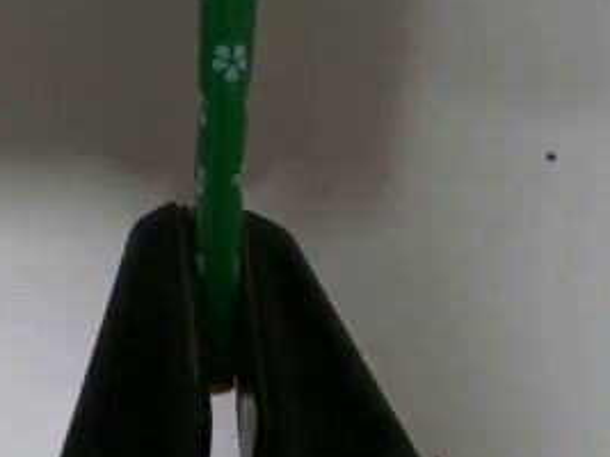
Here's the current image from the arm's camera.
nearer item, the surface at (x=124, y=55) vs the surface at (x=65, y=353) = surface at (x=124, y=55)
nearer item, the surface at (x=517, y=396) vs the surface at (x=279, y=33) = surface at (x=279, y=33)
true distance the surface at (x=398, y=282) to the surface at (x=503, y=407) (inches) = 1.7
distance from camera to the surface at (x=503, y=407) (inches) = 6.9
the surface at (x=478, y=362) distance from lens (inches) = 6.7
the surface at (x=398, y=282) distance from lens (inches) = 6.2
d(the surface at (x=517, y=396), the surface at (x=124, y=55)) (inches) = 4.4
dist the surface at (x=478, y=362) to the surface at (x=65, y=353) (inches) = 3.5
